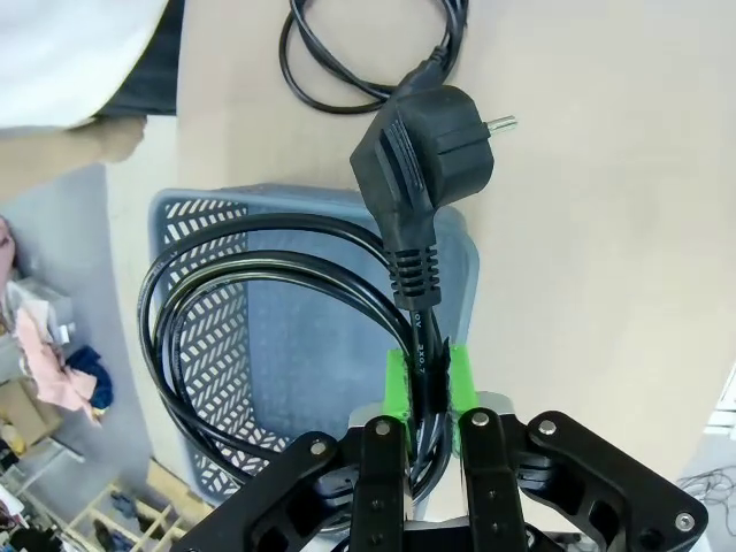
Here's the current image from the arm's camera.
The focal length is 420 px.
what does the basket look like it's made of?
It looks like molded plastic.
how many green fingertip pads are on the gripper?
Two
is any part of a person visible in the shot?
Yes, at the left
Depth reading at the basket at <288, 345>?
41.7 cm
